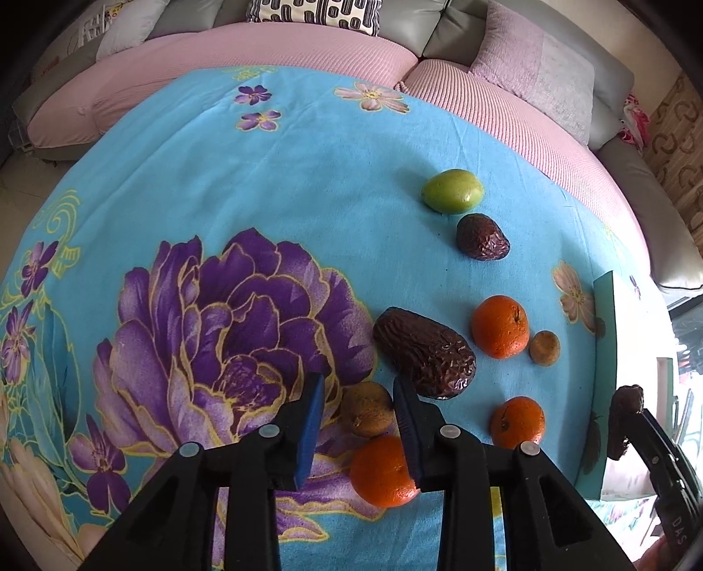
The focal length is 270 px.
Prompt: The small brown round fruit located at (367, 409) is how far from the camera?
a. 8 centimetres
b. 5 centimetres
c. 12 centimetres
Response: c. 12 centimetres

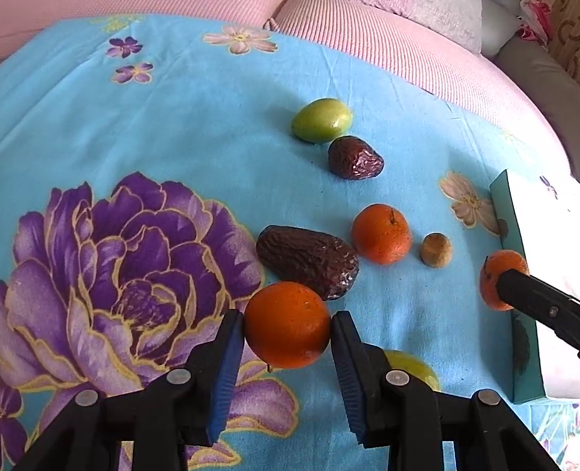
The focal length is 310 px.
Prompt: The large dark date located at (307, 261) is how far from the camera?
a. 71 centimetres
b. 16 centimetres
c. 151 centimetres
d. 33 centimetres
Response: b. 16 centimetres

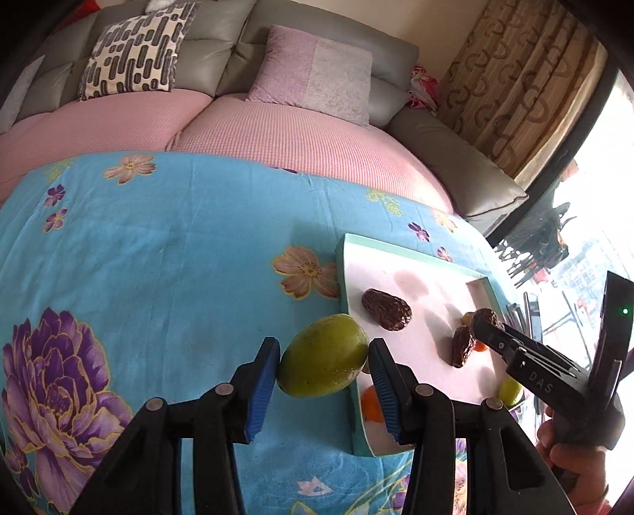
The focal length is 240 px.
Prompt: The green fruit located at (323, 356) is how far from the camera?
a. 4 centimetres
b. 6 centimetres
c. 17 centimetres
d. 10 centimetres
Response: d. 10 centimetres

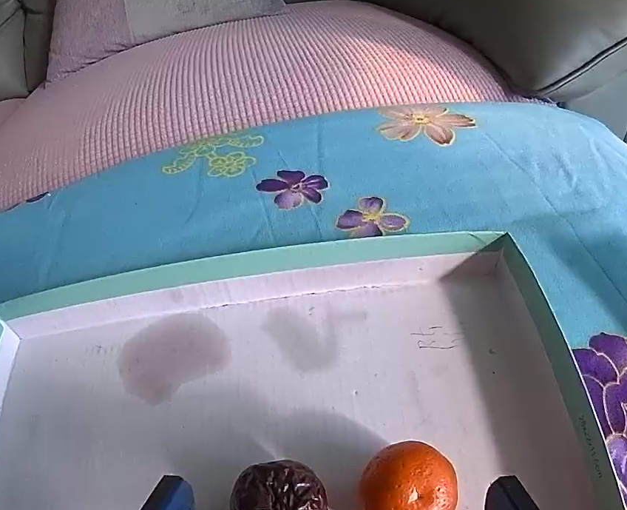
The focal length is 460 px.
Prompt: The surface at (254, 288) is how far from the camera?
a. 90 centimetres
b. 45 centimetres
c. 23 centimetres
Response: c. 23 centimetres

